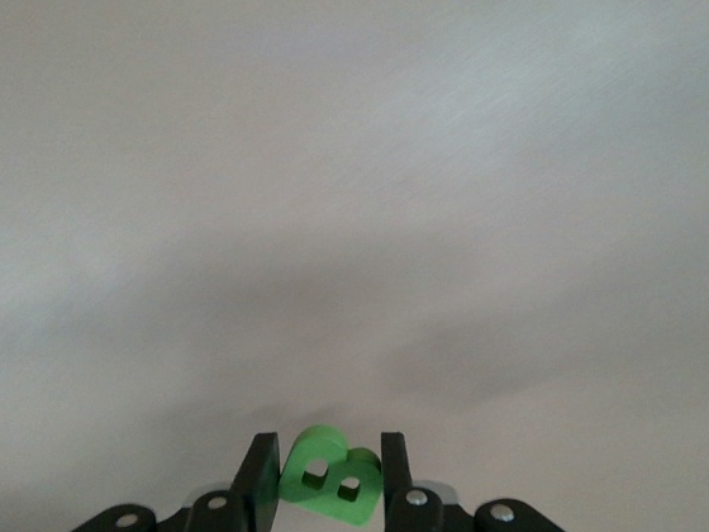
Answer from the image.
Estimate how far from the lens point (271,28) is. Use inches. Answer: 7.9 inches.
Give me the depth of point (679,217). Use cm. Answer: 20.5 centimeters.
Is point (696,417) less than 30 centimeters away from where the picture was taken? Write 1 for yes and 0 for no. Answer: 1
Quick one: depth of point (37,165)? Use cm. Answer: 20.9 centimeters.
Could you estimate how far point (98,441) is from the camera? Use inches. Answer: 8.9 inches.
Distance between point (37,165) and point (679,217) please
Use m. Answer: 0.274 meters.
